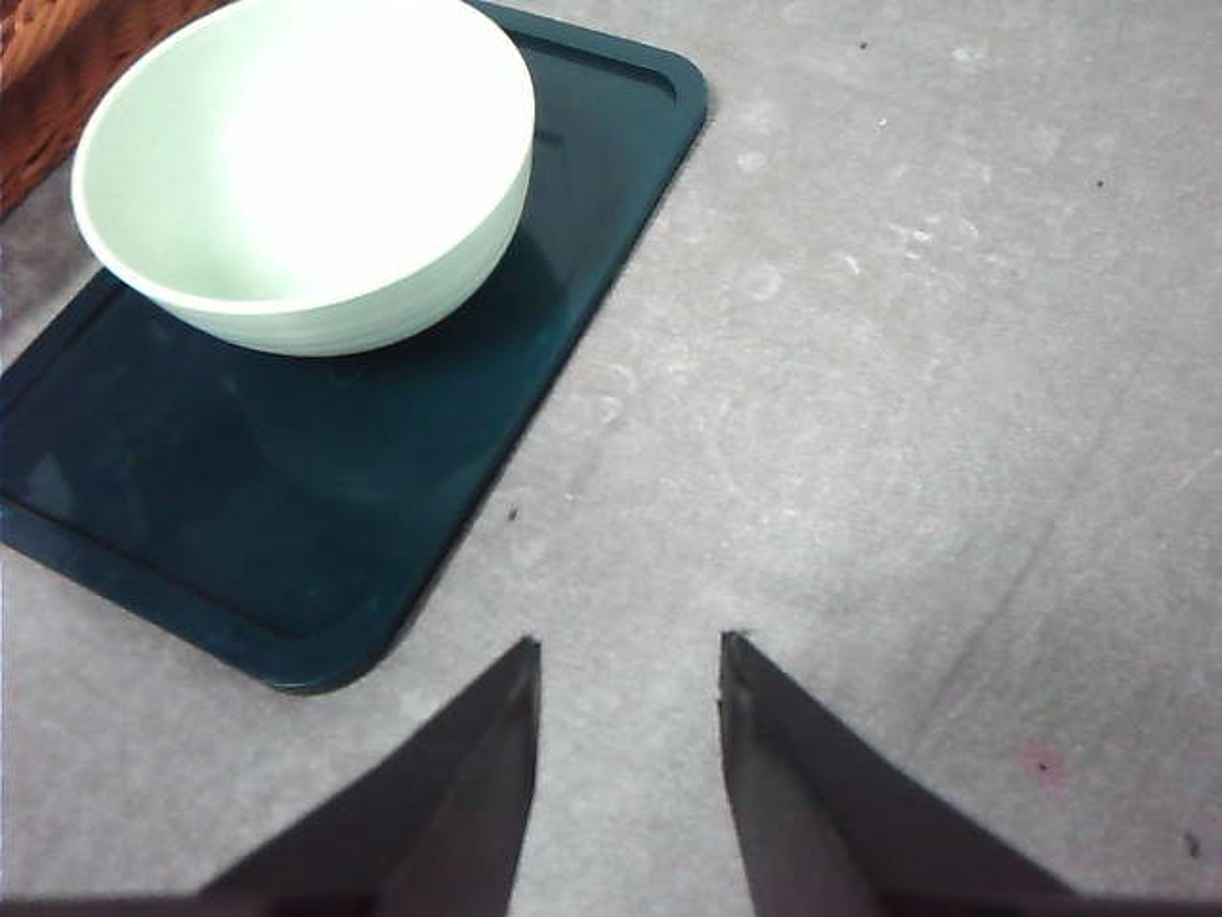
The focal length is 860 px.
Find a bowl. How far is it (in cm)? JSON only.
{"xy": [302, 172], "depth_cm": 29.6}
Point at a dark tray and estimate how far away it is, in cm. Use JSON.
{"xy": [270, 505], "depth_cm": 26.0}
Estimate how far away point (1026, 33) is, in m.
0.348
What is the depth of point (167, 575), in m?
0.249
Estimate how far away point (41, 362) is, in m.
0.283
